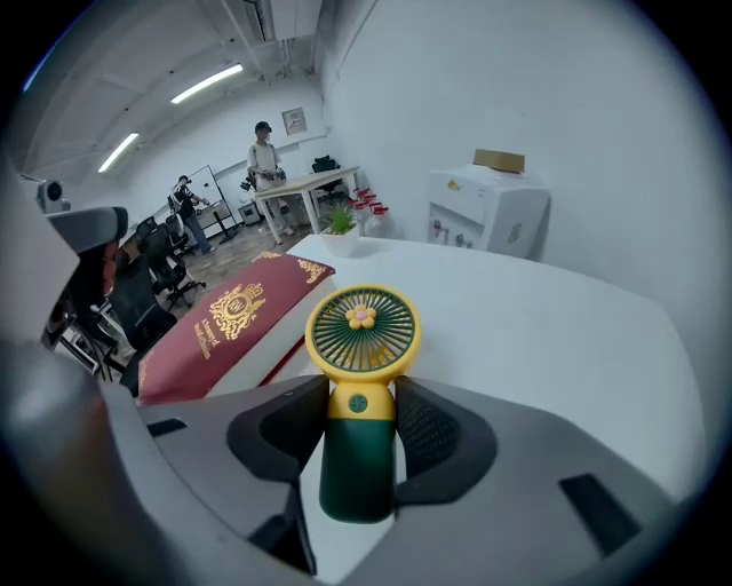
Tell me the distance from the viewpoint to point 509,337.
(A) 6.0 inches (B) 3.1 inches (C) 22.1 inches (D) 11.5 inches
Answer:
A
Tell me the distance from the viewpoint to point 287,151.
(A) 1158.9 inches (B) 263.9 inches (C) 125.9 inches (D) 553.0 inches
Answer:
C
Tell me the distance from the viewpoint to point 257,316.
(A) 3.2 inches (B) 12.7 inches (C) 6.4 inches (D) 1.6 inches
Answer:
C
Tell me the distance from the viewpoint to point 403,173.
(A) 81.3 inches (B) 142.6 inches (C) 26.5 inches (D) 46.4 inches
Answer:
D
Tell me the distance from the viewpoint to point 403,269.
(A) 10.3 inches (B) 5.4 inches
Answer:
A
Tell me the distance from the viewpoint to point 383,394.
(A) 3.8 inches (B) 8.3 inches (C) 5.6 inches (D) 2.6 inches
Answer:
A
